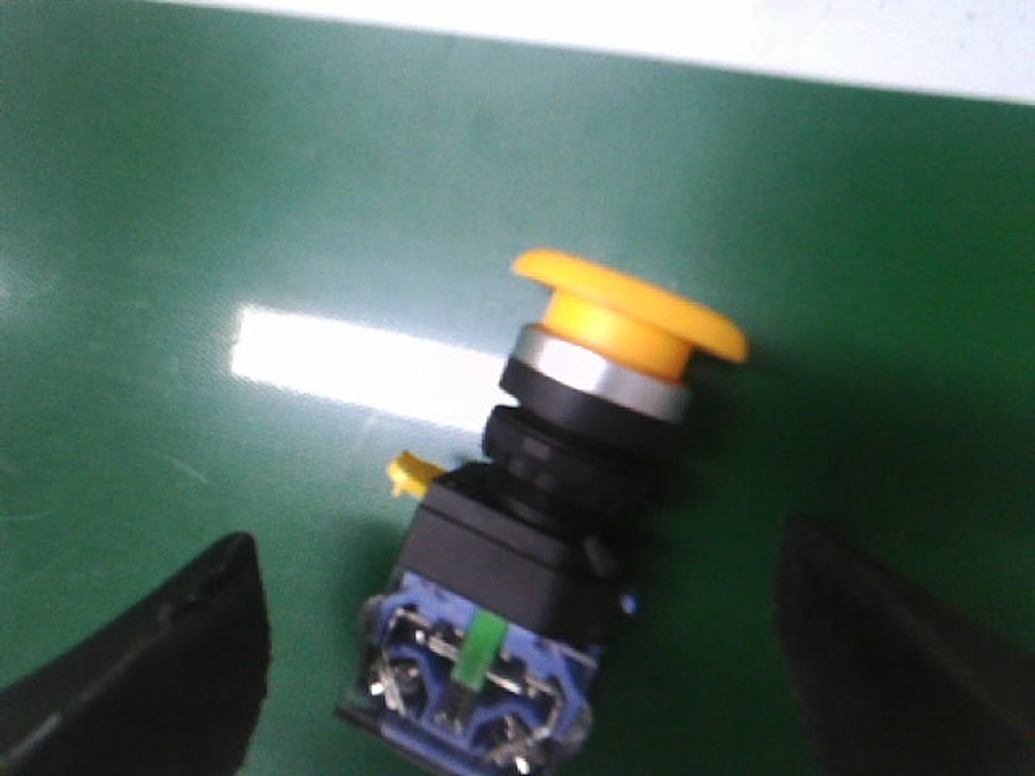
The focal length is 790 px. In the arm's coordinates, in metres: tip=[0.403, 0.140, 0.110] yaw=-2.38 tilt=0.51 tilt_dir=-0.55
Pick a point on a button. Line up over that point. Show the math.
Button: at (479, 647)
Spot straight below the gripper: (532, 587)
Offset right in the image ≈ -0.008 m
Offset up in the image ≈ -0.009 m
Image right, in the arm's axes = (cos(yaw), sin(yaw)) = (cos(-2.38), sin(-2.38)) = (-0.724, -0.690)
Image up, in the arm's axes = (-sin(yaw), cos(yaw)) = (0.690, -0.724)
Move = offset right × image right + offset up × image up = -0.008 × (-0.724, -0.690) + (-0.009) × (0.690, -0.724) = (0.000, 0.012) m
Target = tip + move = (0.403, 0.140) + (0.000, 0.012) = (0.403, 0.152) m
Length of the move = √(0.000² + 0.012²) = 0.012 m
Lined up before moving (within 0.02 m)? 0.012 < 0.02, so yes
